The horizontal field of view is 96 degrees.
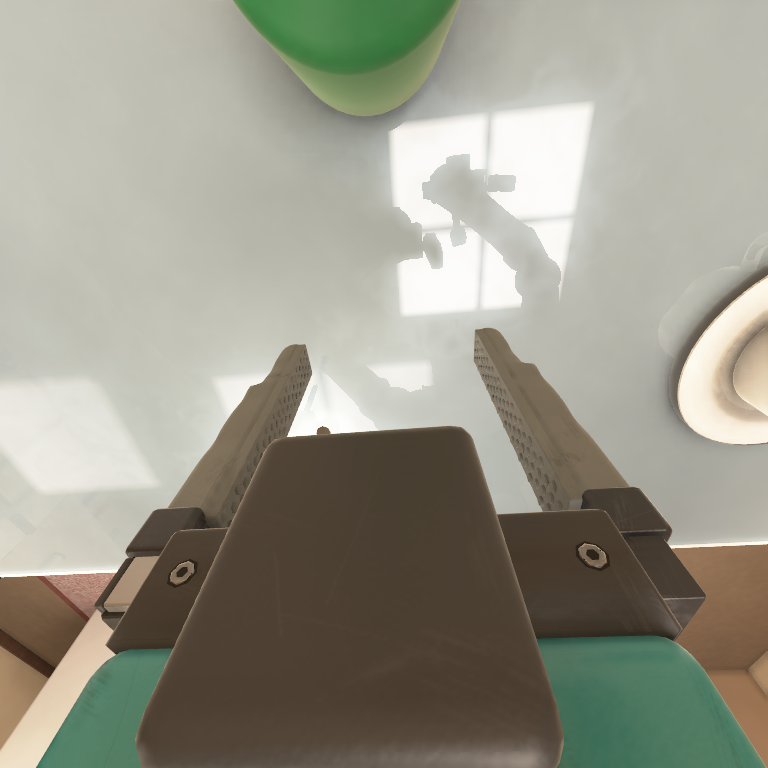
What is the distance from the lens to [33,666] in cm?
246.6

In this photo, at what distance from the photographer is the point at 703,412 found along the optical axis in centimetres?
29.7

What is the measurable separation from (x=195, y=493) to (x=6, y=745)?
8.781 feet

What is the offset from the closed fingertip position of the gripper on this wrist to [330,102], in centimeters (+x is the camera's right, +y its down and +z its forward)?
(-3.1, -13.2, 1.1)

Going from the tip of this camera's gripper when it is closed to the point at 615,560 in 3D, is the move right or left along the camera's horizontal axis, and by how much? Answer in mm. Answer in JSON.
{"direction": "right", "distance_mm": 33}

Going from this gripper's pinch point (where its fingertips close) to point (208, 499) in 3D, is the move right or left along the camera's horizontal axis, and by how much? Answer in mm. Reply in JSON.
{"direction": "left", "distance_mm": 47}

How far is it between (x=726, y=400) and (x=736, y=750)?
0.368 metres

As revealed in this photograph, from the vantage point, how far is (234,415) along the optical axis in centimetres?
11.6

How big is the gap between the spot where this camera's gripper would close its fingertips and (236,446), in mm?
88

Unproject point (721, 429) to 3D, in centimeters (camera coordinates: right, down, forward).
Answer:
(30.3, 4.1, 30.6)

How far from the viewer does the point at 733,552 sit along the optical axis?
172.4cm

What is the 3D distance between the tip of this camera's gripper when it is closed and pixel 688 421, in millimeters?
303

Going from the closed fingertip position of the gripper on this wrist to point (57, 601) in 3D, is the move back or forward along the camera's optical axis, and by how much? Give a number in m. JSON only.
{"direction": "forward", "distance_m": 1.925}

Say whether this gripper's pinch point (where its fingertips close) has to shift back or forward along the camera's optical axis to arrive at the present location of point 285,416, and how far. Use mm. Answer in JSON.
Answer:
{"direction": "back", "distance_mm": 37}

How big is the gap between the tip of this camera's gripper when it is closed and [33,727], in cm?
264.8

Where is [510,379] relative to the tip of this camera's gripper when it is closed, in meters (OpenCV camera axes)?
(0.041, 0.014, -0.048)

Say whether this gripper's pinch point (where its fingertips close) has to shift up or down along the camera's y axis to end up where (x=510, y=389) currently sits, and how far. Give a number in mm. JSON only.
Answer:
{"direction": "down", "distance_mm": 18}

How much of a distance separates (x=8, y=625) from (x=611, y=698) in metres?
3.714

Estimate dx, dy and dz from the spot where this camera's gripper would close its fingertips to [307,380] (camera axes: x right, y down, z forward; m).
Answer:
(-0.040, 0.014, -0.004)

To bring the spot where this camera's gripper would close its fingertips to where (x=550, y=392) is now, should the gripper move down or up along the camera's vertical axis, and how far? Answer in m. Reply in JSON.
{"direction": "down", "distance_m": 0.018}
